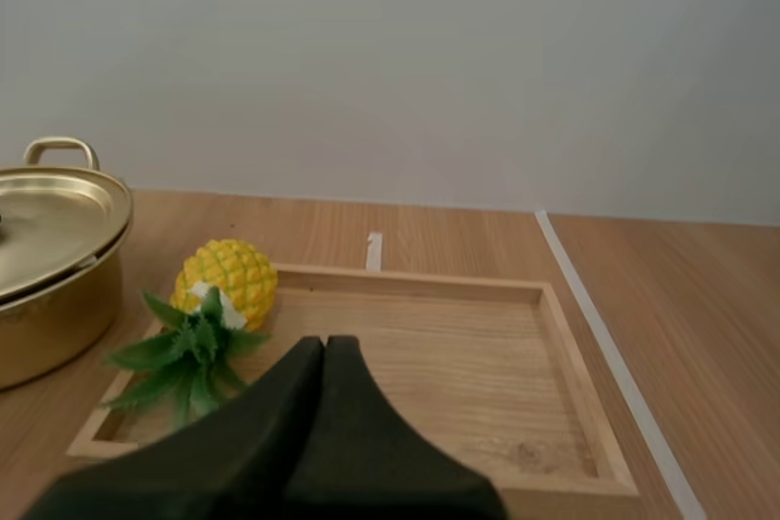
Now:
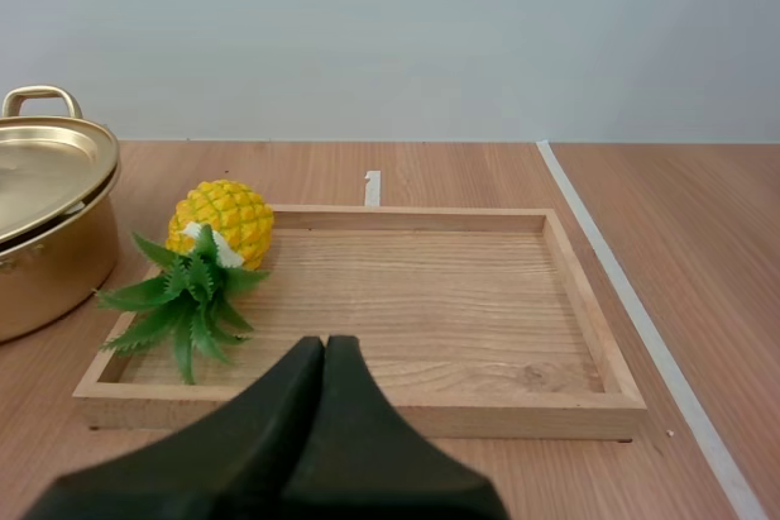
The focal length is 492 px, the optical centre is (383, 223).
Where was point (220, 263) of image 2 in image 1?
[224, 325]
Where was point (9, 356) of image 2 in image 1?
[2, 406]
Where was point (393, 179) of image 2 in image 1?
[395, 242]
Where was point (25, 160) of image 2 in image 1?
[42, 209]
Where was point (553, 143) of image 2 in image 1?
[551, 214]
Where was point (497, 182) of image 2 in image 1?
[496, 251]
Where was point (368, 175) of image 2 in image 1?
[370, 237]
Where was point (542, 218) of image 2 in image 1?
[539, 291]
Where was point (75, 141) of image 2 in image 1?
[91, 192]
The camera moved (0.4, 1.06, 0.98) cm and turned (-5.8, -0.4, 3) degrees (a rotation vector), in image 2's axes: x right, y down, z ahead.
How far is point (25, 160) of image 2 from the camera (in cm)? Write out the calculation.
Same point in image 1: (42, 209)
Lens distortion: small
Corrected for the turn = (42, 209) rotated by (5.8, 0.4, -3) degrees = (43, 177)
Shift in x = 43 - 25 = 18 px
Pixels from centre = 43 - 383 = -340 px
Depth = (focal length · move right - pixels from centre · move ahead) / shift = (492 · 0.4 - (-340) · 0.98) / 18 = (196.8 - (-333.2)) / 18 = 530 / 18 = 29.4 cm
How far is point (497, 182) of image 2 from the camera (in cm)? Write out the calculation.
Same point in image 1: (496, 251)
Lens distortion: small
Corrected for the turn = (496, 251) rotated by (5.8, 0.4, -3) degrees = (500, 195)
Shift in y = 195 - 182 = 13 px
Pixels from centre = 195 - 223 = -28 px
Depth = (focal length · move down - pixels from centre · move ahead) / shift = (492 · 1.06 - (-28) · 0.98) / 13 = (521.52 - (-27.44)) / 13 = 548.96 / 13 = 42.2 cm
